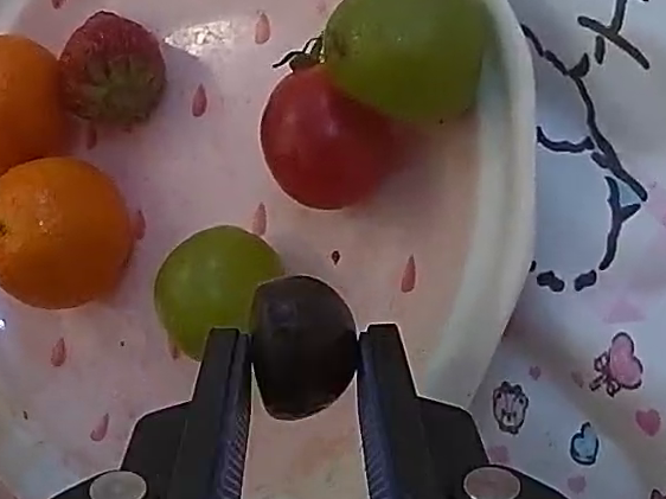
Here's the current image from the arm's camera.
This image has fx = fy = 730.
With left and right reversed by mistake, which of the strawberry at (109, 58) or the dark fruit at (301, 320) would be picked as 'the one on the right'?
the strawberry
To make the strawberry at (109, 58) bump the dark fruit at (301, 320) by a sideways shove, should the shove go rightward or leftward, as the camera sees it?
rightward
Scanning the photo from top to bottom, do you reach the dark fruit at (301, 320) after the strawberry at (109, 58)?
yes
